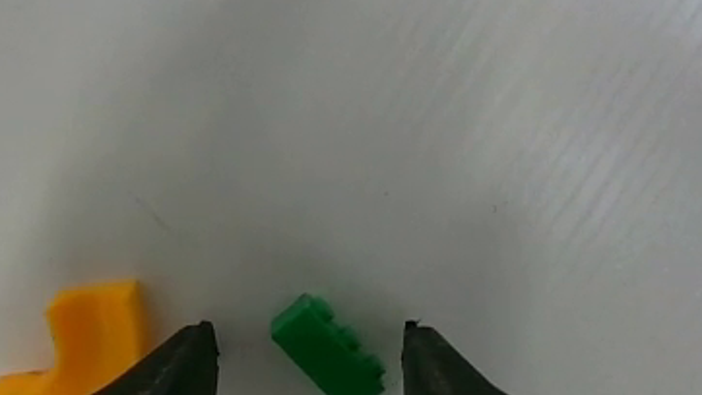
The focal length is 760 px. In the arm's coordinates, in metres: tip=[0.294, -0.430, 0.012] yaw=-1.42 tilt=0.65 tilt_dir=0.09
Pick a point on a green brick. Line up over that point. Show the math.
Green brick: at (322, 345)
Where the gripper would land: (306, 339)
Gap right in the image ≈ 0.003 m
Gap up in the image ≈ -0.001 m
Image right, in the arm's axes = (cos(yaw), sin(yaw)) = (cos(-1.42), sin(-1.42)) = (0.150, -0.989)
Image up, in the arm's axes = (-sin(yaw), cos(yaw)) = (0.989, 0.150)
Move = gap right · image right + gap up · image up = 0.003 · (0.150, -0.989) + (-0.001) · (0.989, 0.150) = (-0.001, -0.003) m
Goal = tip + move = (0.294, -0.430) + (-0.001, -0.003) = (0.293, -0.433) m
Length of the move = √((-0.001)² + (-0.003)²) = 0.003 m
Lined up to begin with (within 0.02 m)? 0.003 < 0.02, so yes
